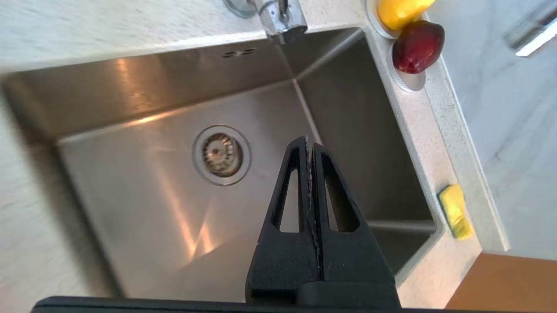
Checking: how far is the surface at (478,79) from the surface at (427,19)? 14.6 cm
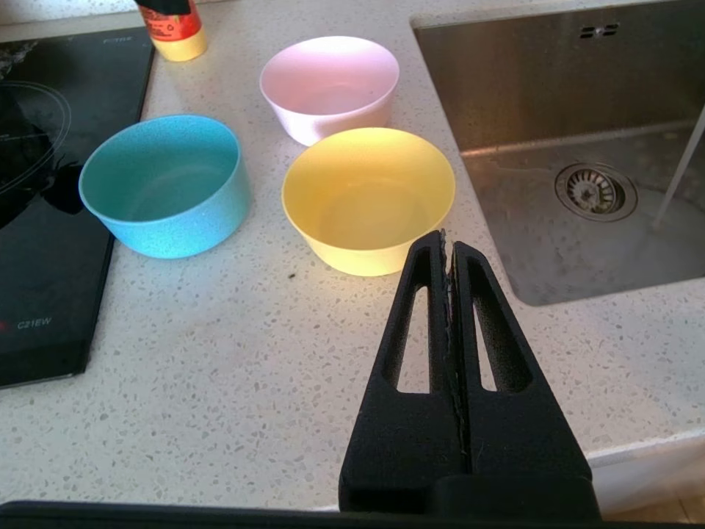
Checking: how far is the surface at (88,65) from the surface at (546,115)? 58.8 cm
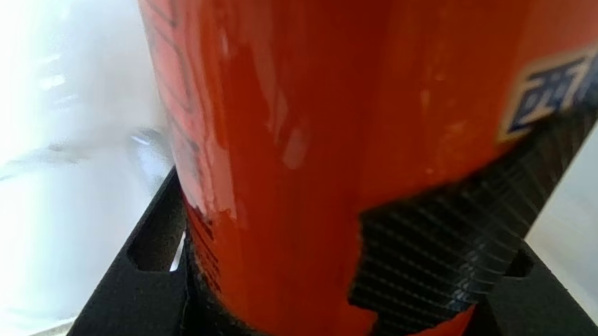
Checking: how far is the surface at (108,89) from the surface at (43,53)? 5.5 cm
